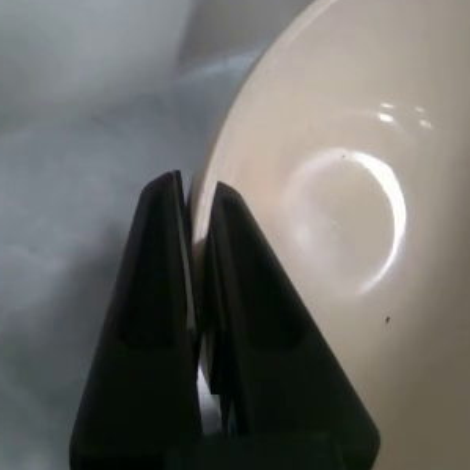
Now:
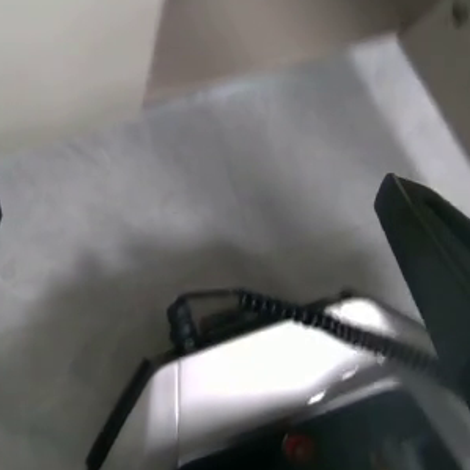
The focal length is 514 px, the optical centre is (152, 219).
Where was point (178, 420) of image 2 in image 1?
hidden
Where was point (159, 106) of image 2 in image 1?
[180, 75]
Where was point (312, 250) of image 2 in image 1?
hidden
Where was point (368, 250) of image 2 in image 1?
hidden
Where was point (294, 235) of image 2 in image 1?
hidden
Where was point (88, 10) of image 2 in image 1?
out of view
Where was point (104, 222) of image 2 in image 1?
[128, 194]
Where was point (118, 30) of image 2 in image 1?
out of view
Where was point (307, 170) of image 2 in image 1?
hidden
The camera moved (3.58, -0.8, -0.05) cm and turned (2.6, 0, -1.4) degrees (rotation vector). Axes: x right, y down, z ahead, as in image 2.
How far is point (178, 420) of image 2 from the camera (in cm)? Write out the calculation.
In image 1: hidden, so can't triangulate
Depth by eye: about 50.0 cm
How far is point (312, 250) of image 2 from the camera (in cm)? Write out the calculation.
In image 1: hidden, so can't triangulate
Depth by eye: about 78.6 cm
